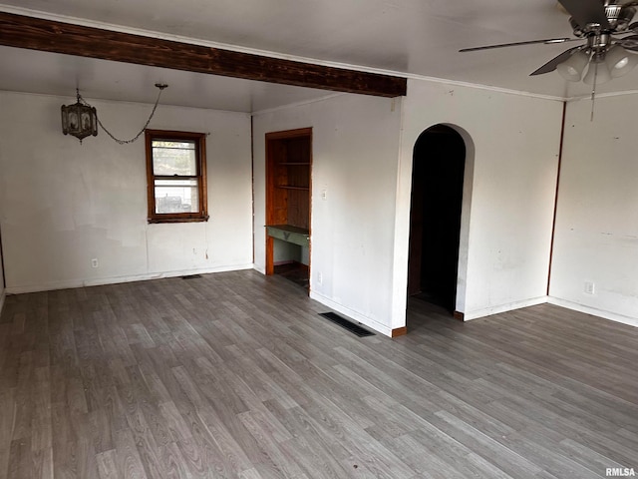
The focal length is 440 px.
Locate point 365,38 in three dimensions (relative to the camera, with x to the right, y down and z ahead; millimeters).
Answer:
(302, -1309, 2848)

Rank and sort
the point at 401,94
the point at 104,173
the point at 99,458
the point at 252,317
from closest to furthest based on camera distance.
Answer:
the point at 99,458 → the point at 401,94 → the point at 252,317 → the point at 104,173

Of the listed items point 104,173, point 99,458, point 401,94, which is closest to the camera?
point 99,458

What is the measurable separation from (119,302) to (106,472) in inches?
125

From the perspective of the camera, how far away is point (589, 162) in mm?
4887

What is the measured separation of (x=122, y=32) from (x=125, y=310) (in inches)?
126

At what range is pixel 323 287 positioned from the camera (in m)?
5.29

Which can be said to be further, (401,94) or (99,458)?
(401,94)

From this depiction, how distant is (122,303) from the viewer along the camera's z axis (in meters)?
5.14

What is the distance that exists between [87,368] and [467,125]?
404 centimetres

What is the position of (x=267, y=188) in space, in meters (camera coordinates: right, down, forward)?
(-0.76, -0.76, 6.48)

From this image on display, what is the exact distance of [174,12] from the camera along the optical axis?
7.93 feet

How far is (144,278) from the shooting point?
6.22 m

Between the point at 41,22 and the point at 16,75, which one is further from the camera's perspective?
the point at 16,75

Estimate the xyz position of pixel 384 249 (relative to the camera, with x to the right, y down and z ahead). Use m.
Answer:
(0.64, 0.10, 4.27)

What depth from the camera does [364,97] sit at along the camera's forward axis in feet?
14.3

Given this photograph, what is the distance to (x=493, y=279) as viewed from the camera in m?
4.86

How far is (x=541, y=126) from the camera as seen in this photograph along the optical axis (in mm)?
4914

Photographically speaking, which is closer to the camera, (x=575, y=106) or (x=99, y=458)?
(x=99, y=458)

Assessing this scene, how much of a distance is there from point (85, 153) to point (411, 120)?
4229 mm

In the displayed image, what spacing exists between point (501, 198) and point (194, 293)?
12.7 ft

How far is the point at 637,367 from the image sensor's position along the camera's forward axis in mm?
3666

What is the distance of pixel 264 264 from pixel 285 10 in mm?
4633
